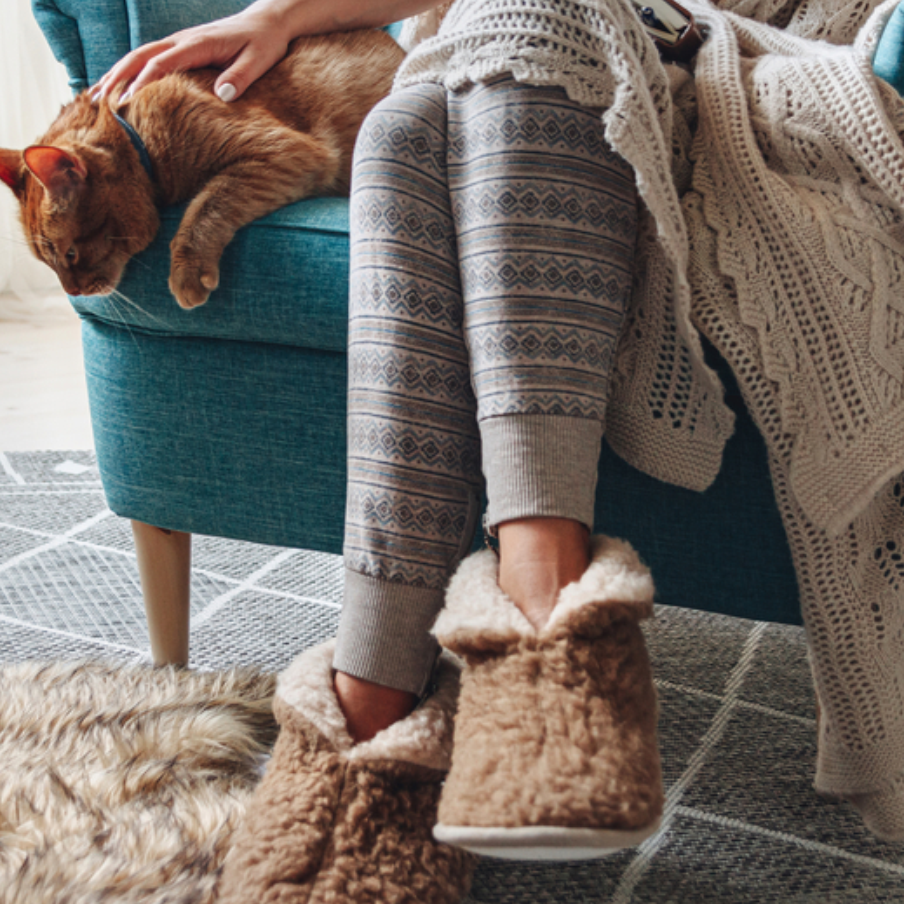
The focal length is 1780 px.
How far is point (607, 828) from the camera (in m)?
0.973
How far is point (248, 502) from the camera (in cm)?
135.7
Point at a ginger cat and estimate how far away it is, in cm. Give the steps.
Position in the image: (192, 162)
Opposite edges: (25, 232), (401, 58)
Size in the image = √((401 − 25)² + (232 − 58)²) = 414 px
Real size ≈ 32.4 cm
Depth = focal length × real size ÷ size in the image = 1780 × 32.4 ÷ 414 = 139.3 cm
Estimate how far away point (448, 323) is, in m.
1.121
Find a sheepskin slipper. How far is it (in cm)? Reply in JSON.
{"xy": [345, 835], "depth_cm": 106.7}
